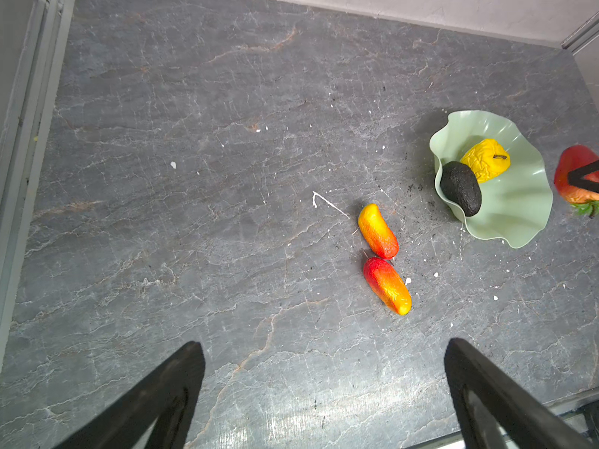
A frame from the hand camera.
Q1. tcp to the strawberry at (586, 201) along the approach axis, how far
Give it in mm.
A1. Around 227 mm to go.

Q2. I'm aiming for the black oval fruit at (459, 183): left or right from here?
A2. That's right.

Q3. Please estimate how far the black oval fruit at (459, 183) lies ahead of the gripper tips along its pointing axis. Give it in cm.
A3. Close to 32.2 cm.

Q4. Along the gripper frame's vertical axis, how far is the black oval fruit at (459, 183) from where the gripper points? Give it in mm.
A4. Move the gripper 48 mm down.

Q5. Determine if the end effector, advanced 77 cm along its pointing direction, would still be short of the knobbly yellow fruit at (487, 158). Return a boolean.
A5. false

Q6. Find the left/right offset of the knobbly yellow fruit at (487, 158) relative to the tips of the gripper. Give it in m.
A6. Around 0.264 m right.

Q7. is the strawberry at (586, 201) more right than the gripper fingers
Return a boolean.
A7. true

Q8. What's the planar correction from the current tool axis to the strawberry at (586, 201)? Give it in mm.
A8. You'd move 329 mm right and 38 mm down.

